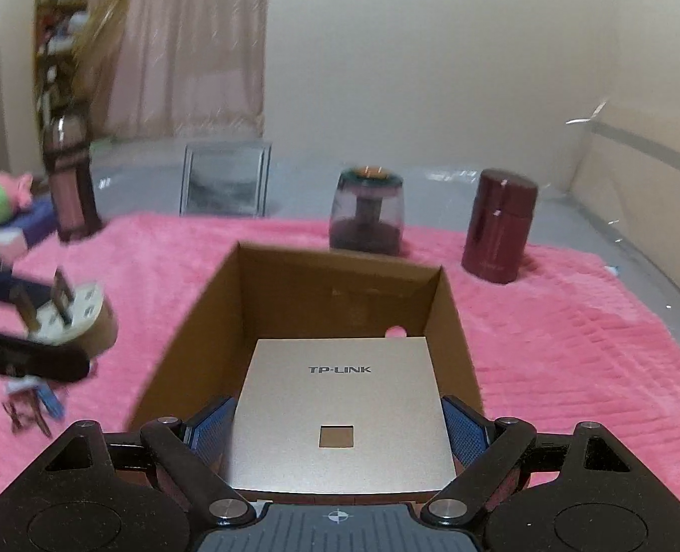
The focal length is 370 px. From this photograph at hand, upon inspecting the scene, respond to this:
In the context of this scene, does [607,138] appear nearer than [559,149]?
Yes

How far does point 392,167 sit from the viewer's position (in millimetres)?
1332

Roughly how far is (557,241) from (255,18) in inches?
73.52

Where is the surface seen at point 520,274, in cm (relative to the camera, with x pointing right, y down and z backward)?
(34.5, -0.9, -66.3)

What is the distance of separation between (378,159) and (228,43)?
124.4 centimetres

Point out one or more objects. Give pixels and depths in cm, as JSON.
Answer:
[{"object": "open box", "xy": [339, 286], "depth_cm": 39.0}, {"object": "maroon canister", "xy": [499, 225], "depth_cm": 60.5}, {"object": "plug", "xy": [73, 321], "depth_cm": 13.2}, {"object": "tall flask", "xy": [71, 185], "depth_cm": 65.5}, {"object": "pink ribbed cover", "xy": [564, 346], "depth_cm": 47.6}, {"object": "flat champagne-coloured TP-LINK panel", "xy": [344, 406], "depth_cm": 13.1}]

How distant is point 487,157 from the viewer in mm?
1292

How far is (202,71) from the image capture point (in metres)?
1.82

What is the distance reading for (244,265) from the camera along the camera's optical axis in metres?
0.38

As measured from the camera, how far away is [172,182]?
1.09 m

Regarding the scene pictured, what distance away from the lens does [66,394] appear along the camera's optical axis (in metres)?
0.34

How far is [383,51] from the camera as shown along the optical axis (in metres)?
1.14

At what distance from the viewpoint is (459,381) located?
0.27 meters

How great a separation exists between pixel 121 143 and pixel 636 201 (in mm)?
2578

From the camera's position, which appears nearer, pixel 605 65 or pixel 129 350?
pixel 129 350

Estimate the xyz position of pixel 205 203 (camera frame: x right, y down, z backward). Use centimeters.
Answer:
(-31.2, -17.4, -82.6)

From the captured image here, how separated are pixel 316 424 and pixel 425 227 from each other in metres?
0.74

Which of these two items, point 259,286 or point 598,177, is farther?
point 598,177
